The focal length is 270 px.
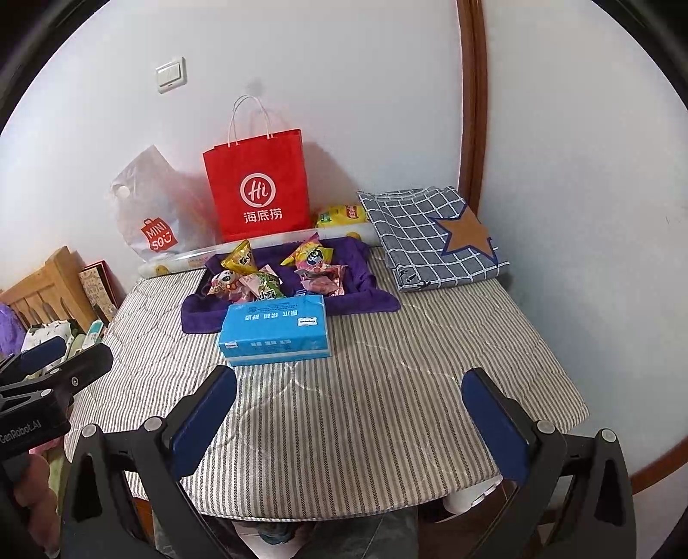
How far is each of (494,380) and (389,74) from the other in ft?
2.338

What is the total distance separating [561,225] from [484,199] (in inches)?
12.02

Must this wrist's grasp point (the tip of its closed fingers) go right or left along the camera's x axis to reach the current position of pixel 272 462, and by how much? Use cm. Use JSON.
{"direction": "left", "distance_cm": 9.2}

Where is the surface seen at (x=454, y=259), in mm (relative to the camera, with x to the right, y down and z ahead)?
(220, -69, 525)

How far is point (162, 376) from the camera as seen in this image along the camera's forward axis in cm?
34.7

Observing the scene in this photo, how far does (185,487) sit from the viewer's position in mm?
215

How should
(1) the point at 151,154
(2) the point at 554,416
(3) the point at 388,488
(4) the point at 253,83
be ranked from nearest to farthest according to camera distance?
(3) the point at 388,488
(2) the point at 554,416
(1) the point at 151,154
(4) the point at 253,83

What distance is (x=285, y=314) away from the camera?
368mm

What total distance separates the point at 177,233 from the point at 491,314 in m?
0.712

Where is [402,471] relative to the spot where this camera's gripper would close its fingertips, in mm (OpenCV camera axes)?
(60, 167, 120)

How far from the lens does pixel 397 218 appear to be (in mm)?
605

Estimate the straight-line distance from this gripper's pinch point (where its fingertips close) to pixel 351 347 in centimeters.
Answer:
27.1

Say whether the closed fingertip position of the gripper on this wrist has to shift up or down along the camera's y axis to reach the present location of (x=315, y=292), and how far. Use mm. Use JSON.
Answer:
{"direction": "up", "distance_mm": 36}

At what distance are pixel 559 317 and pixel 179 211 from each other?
89.0cm

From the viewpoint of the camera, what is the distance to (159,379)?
13.41 inches

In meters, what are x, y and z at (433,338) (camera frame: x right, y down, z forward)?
(0.133, 0.073, 0.401)

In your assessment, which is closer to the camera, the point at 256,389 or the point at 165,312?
the point at 256,389

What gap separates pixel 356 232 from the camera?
59.6cm

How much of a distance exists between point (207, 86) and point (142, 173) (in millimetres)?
279

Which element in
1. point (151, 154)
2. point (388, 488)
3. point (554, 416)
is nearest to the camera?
point (388, 488)

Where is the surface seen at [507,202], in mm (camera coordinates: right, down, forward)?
(408, -231, 568)

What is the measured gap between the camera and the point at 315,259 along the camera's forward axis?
50.7 centimetres

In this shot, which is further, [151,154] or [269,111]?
[269,111]

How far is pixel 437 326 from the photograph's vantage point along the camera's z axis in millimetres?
422

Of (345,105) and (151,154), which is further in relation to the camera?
(345,105)

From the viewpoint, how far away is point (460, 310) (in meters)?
0.445

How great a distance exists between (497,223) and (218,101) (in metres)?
0.808
